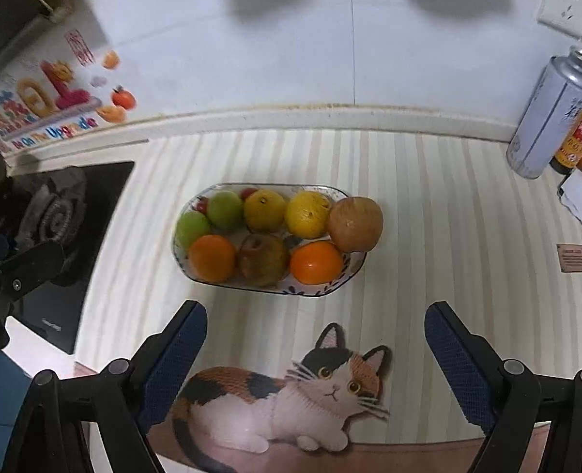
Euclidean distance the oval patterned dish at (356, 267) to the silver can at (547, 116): 0.36 m
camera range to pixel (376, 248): 0.39 m
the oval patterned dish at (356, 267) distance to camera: 0.36 m
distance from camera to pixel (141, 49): 0.38 m
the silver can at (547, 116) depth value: 0.28 m
